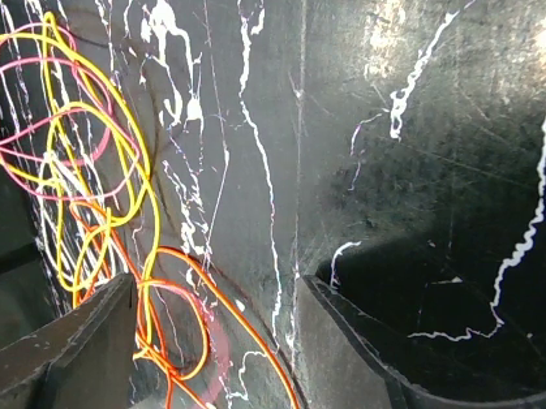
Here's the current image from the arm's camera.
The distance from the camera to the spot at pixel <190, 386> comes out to 266 mm.
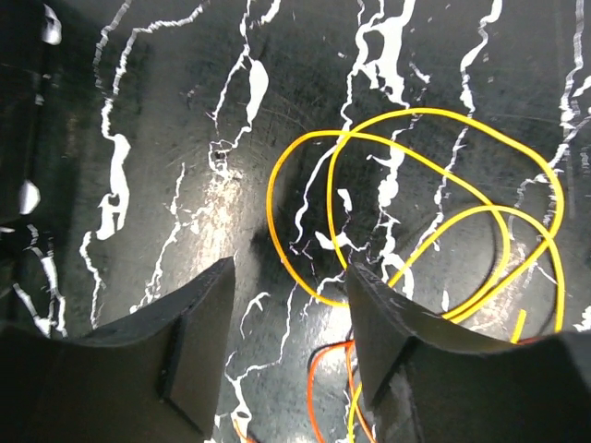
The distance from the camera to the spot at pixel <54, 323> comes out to 189 mm.
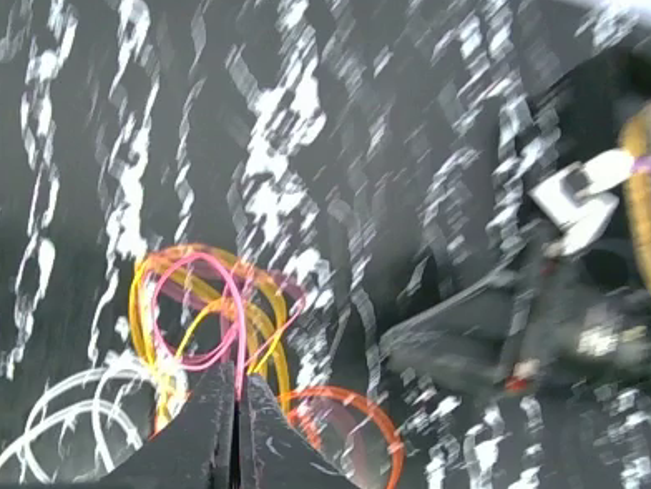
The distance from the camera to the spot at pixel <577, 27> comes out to 686 mm.
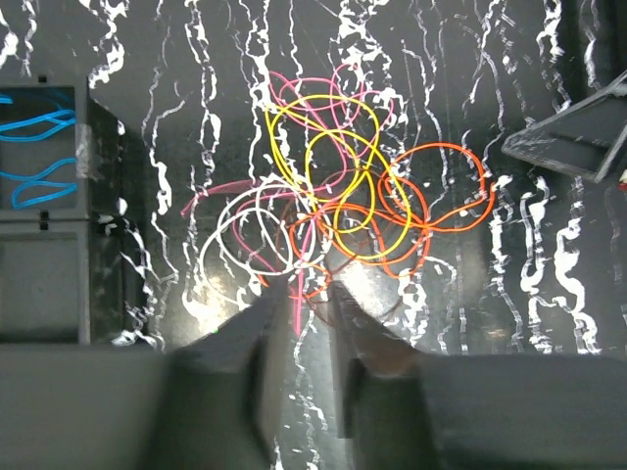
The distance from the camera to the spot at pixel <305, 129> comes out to 394 mm.
